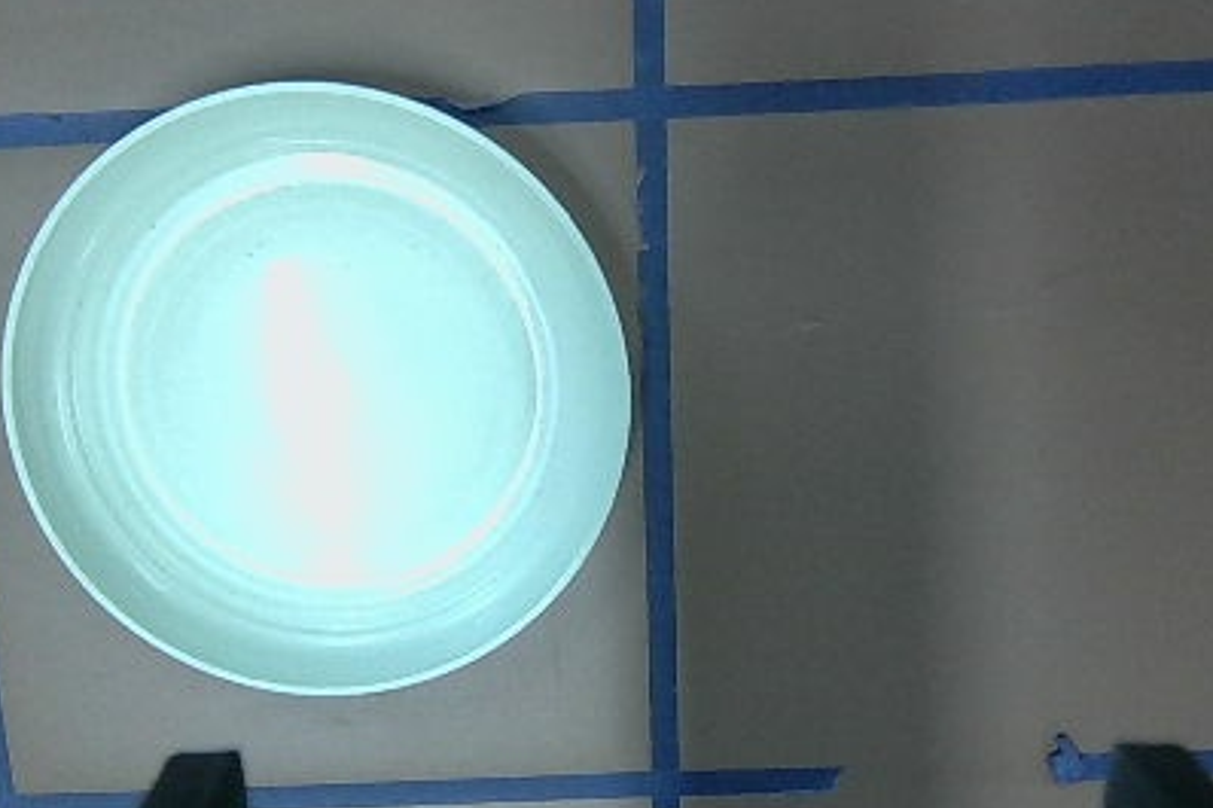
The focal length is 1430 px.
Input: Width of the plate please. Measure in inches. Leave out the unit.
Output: 7.8
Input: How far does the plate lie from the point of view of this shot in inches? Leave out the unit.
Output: 18.4
